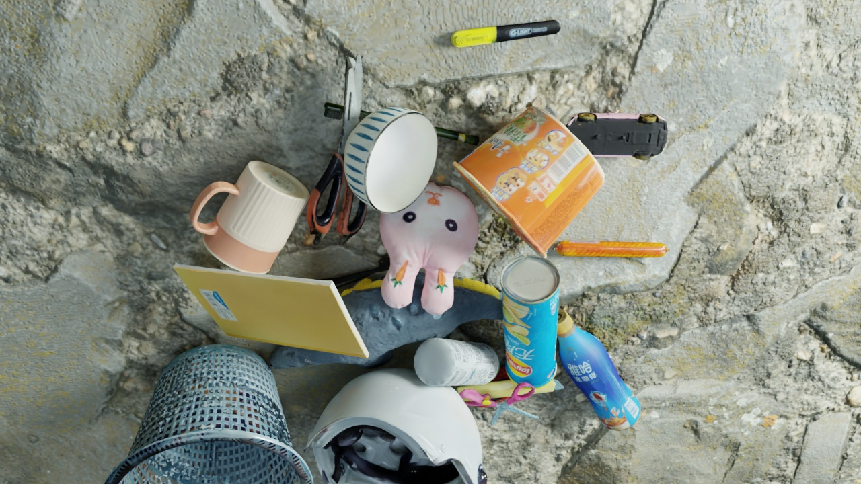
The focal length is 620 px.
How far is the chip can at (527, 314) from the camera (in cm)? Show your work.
Edge pixels: (535, 257), (535, 387)
Real span across the line of sight ≈ 16.6 cm
Span in pixels = 387 - 257 = 130 px
Depth = focal length * real span / span in pixels = 620 * 16.6 / 130 = 79.2 cm
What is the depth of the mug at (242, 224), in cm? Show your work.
Edge pixels: (275, 165), (220, 261)
Real span across the line of sight ≈ 12.5 cm
Span in pixels = sqrt((275 - 220)^2 + (261 - 165)^2) = 111 px
Depth = focal length * real span / span in pixels = 620 * 12.5 / 111 = 69.8 cm
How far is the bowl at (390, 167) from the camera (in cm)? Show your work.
Edge pixels: (390, 107), (390, 213)
Real span across the line of sight ≈ 11.8 cm
Span in pixels = 213 - 107 = 106 px
Depth = focal length * real span / span in pixels = 620 * 11.8 / 106 = 69.0 cm
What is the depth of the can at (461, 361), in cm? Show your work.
Edge pixels: (413, 362), (499, 363)
Real span across the line of sight ≈ 11.2 cm
Span in pixels = sqrt((499 - 413)^2 + (363 - 362)^2) = 86 px
Depth = focal length * real span / span in pixels = 620 * 11.2 / 86 = 80.7 cm
